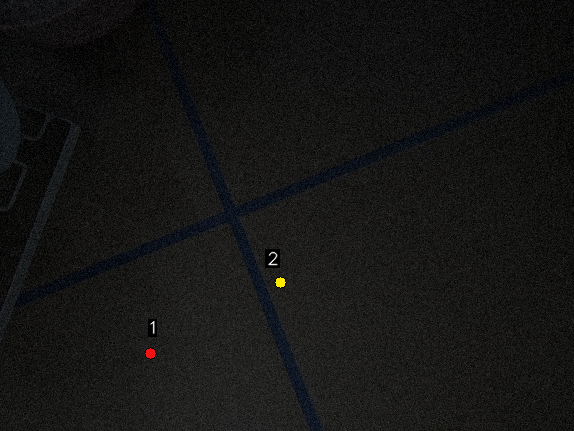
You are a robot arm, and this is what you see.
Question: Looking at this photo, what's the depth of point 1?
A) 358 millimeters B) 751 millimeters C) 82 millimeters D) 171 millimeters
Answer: A) 358 millimeters

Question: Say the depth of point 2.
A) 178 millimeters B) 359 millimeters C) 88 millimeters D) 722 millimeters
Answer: B) 359 millimeters

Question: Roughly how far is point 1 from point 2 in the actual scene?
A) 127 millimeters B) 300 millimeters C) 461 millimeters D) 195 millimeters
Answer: A) 127 millimeters

